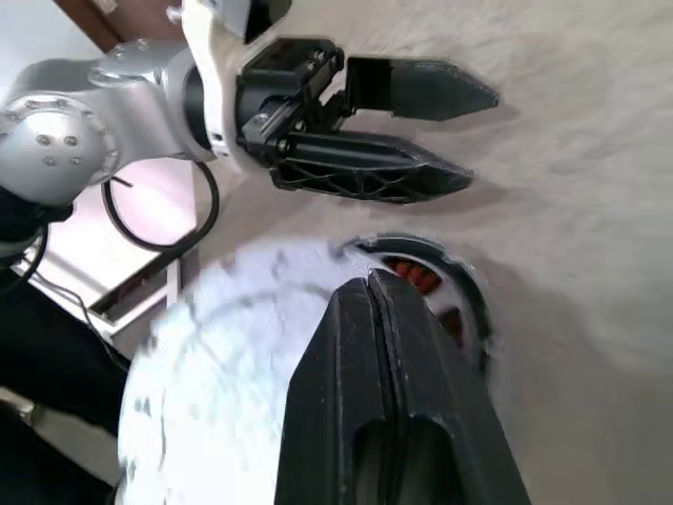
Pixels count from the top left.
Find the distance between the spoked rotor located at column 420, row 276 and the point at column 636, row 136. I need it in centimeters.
10.3 centimeters.
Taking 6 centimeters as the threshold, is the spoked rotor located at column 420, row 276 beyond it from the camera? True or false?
True.
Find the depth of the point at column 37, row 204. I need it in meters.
0.227 meters.
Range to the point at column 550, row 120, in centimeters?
18.8 centimeters.
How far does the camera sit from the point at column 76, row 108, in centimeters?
19.6 centimeters.
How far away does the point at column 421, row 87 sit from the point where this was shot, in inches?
7.8 inches.
